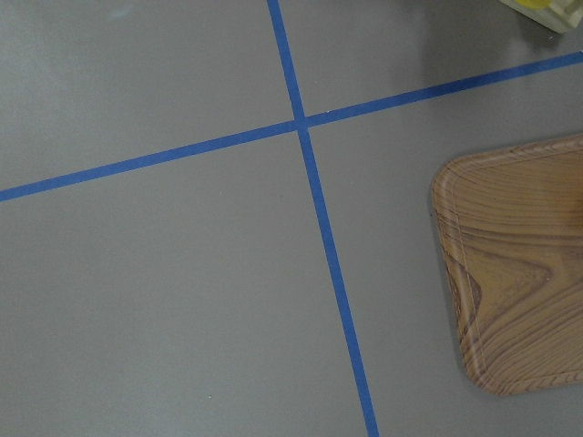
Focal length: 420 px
[request] What's the depth to the board at (515, 264)? Reply in plain English.
[reply] Somewhere near 37.0 centimetres.
[request] Give me the depth of the point at (404, 407). Reply in plain English.
[reply] Roughly 39.3 centimetres.
[request] Give me the range from the camera to the point at (433, 90). Reply in plain English.
[reply] Depth: 38.8 centimetres.
[request] How far into the scene is the point at (317, 414), counting from the camera? Reply in plain English.
[reply] The point at (317, 414) sits about 39.6 centimetres away.
[request] How far is the point at (133, 345) from where the picture was taken? Reply in plain English.
[reply] That's 40.1 centimetres.
